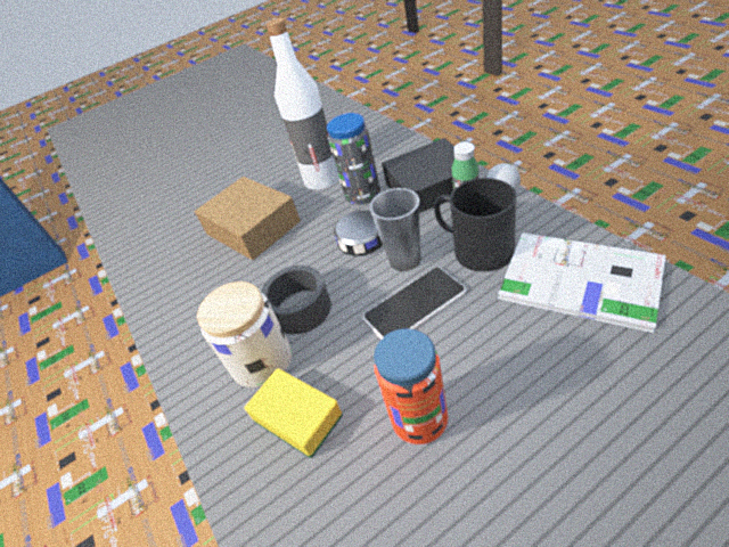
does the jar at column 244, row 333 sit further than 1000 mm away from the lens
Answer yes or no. no
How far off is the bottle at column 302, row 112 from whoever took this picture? 856 mm
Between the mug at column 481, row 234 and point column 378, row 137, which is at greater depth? point column 378, row 137
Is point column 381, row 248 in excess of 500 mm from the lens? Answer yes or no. yes
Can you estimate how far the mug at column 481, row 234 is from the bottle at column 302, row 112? 392 mm
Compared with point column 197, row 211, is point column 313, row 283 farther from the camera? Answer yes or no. no
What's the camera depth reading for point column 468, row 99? 2671 mm
